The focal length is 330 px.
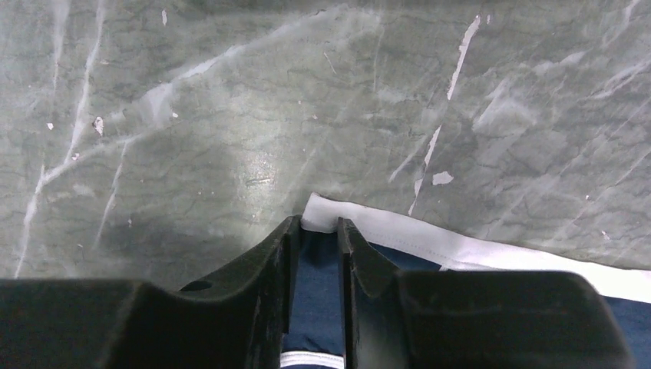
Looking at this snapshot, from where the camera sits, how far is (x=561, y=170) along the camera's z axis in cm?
14.3

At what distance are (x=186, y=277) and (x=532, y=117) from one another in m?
0.17

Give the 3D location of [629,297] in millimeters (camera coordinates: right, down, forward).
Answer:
(150, 57, 166)

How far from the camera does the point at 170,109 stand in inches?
5.21

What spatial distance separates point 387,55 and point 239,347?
0.353 feet

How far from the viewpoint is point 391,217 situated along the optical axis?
151 mm

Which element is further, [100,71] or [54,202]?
[54,202]

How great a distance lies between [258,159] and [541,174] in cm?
12.2

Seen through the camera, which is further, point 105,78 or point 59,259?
point 59,259

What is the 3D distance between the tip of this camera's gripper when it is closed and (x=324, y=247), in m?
0.01

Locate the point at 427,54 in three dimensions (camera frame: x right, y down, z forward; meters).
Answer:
(0.036, -0.048, 0.124)

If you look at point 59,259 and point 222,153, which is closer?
point 222,153

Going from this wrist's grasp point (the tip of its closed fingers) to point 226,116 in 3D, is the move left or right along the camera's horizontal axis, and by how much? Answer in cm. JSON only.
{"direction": "left", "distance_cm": 3.7}

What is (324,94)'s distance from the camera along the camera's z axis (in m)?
0.13

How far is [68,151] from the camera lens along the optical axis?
0.14 metres

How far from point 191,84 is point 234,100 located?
17 millimetres

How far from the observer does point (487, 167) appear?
14.2 cm

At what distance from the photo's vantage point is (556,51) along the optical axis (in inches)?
4.88

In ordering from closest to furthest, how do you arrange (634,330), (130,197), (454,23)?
(454,23) < (130,197) < (634,330)

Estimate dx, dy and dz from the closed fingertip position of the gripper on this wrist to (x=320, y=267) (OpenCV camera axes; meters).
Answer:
(0.001, 0.021, 0.008)

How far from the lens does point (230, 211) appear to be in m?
0.15

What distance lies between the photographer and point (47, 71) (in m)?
0.13

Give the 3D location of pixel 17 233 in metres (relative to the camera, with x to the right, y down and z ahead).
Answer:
(-0.147, 0.024, 0.155)

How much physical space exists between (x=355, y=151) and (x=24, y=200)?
0.15 meters

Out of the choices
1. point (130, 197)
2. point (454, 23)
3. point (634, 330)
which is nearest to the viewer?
point (454, 23)

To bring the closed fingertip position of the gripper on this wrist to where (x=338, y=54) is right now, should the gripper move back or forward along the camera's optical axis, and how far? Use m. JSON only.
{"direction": "back", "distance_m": 0.025}

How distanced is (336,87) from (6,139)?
0.14 m
